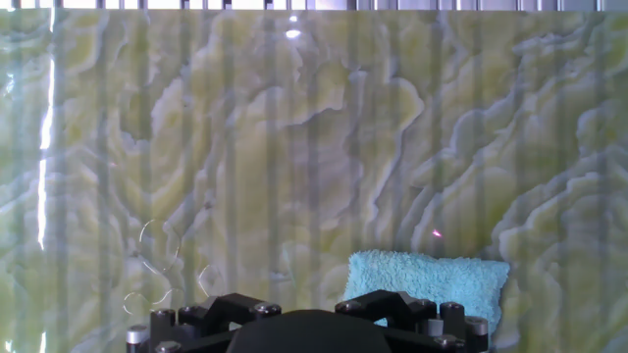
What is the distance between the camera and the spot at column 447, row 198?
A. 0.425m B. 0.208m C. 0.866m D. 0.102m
A.
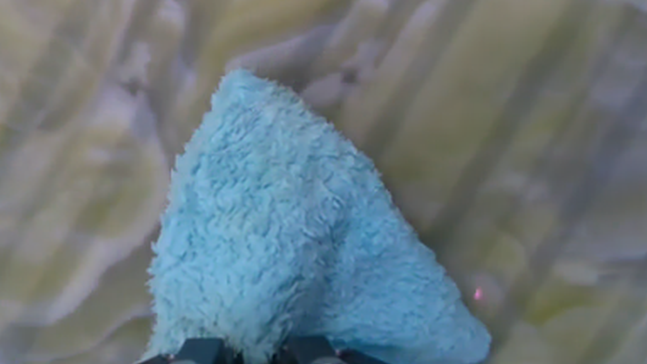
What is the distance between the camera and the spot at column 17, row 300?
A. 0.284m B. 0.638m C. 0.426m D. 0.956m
A.
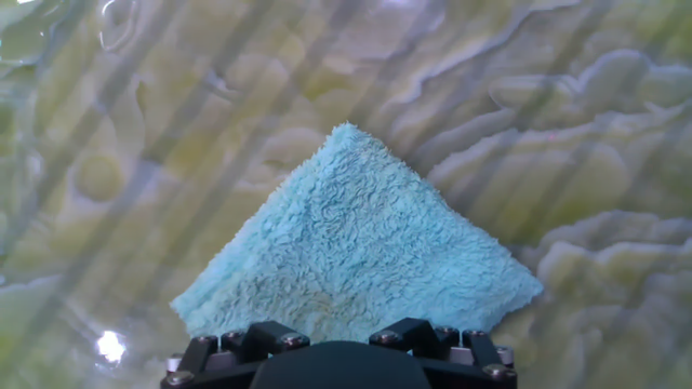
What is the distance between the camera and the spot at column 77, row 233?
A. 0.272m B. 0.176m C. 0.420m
A.
